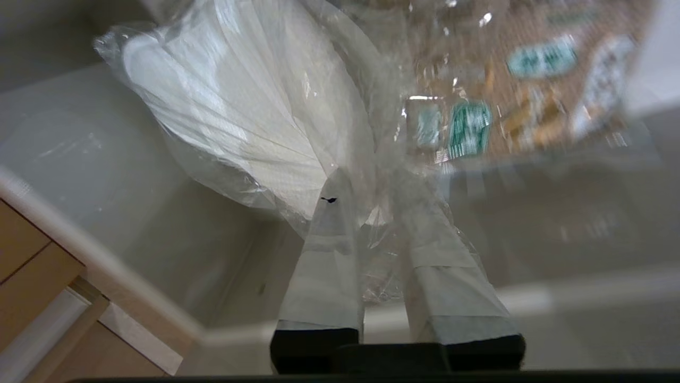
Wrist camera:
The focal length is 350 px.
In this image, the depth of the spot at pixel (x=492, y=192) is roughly 11.4 inches.
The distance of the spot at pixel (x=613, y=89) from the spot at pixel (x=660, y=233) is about 3.8 inches.
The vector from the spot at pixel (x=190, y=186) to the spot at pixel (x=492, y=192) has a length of 11.7 inches.
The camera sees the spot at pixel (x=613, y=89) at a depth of 9.0 inches.
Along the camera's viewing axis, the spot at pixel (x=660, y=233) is 8.1 inches out.
